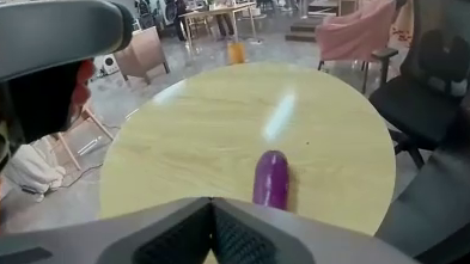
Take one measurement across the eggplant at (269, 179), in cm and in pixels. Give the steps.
Actual size ≈ 4.5 cm
Edges: (255, 178), (289, 181)
Size in the image = √((289 - 255)² + (181 - 178)²) = 34 px
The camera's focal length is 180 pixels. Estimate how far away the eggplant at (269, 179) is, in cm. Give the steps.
Depth = focal length × actual size / size in the image = 180 × 4.5 / 34 = 23.8 cm
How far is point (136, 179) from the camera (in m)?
0.30
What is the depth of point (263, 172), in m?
0.23
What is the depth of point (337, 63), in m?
1.98
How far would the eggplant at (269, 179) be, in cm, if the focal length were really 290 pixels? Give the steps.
Depth = focal length × actual size / size in the image = 290 × 4.5 / 34 = 38.4 cm
